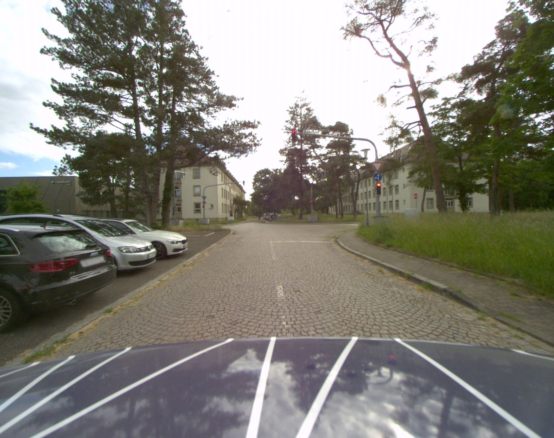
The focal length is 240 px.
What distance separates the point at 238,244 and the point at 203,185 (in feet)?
126

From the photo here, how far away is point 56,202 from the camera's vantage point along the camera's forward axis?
47879mm

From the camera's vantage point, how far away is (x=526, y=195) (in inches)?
2747

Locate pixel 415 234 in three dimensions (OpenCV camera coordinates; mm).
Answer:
(4797, 532, 8427)

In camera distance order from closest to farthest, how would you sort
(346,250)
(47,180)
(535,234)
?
(535,234)
(346,250)
(47,180)

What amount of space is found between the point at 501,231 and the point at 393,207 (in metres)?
56.4

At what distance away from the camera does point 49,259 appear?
3443 mm

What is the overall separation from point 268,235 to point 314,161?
1232 inches

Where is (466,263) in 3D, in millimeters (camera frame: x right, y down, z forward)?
(4523, 1053, 5820)

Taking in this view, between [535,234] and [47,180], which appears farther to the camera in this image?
[47,180]

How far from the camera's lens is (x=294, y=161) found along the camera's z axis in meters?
46.0

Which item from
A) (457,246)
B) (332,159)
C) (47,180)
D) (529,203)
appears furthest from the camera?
(529,203)

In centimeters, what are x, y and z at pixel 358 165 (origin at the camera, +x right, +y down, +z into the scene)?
(1218, -796, 3616)

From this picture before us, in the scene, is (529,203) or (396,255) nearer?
(396,255)

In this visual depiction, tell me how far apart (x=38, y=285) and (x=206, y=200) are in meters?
47.3

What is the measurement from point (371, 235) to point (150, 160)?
14016mm

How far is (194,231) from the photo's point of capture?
21534mm

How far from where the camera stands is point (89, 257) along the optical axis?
4.15m

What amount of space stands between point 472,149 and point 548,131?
307 inches

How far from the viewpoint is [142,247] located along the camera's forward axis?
22.4 ft

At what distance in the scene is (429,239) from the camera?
25.3 feet

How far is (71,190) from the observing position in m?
47.9

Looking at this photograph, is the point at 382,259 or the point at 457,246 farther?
the point at 382,259
